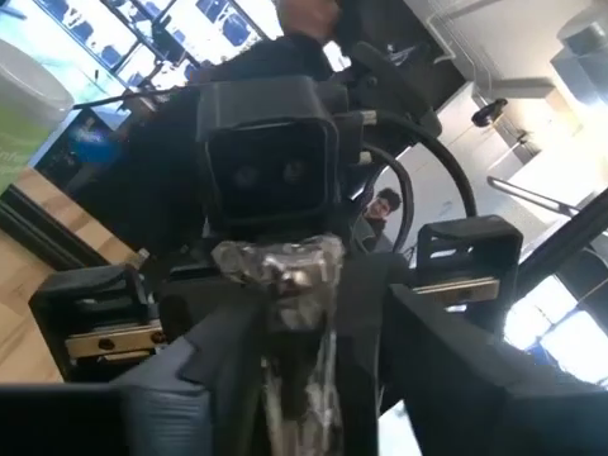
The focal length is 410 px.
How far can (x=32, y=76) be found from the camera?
0.42m

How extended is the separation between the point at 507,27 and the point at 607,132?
3.622 feet

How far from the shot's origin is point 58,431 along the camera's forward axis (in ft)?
0.11

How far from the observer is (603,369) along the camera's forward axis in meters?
4.45

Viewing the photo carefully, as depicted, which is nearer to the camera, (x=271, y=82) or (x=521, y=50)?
(x=271, y=82)

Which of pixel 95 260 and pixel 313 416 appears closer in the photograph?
pixel 313 416

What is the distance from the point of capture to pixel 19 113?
0.40 m

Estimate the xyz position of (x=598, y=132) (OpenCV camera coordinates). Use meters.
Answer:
(2.270, -0.738, 3.198)

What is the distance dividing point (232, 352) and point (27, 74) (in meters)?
0.48

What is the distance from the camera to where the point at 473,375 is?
0.06 metres

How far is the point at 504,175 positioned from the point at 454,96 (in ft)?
3.09

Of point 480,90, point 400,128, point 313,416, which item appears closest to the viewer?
point 313,416

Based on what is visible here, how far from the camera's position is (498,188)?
4.17 meters

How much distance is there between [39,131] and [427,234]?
0.44 metres

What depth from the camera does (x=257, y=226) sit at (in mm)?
169

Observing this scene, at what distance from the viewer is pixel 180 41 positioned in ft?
12.18

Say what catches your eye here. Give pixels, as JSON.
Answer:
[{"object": "silvery wrapped tube", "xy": [285, 274]}]

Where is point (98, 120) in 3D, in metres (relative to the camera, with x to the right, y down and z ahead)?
(-1.126, -0.585, 2.208)
